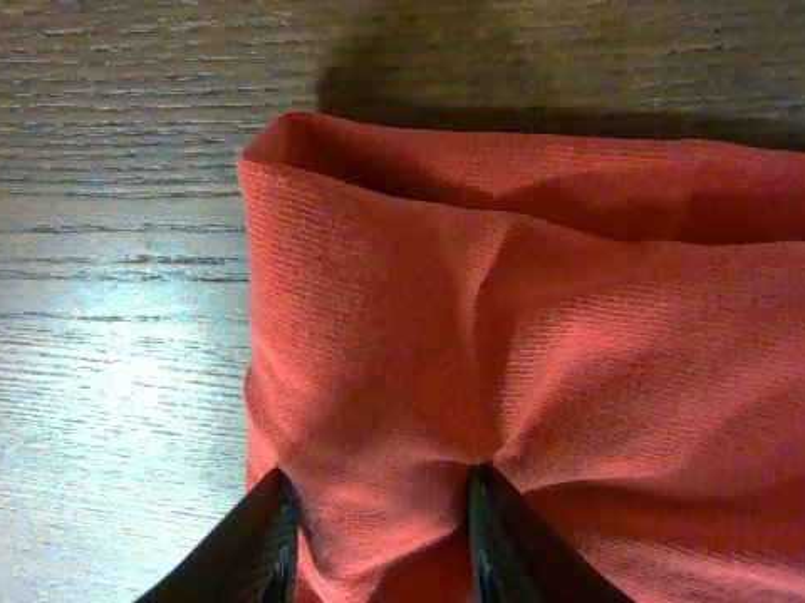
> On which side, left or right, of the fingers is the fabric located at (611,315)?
right
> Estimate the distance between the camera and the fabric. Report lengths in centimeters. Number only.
8
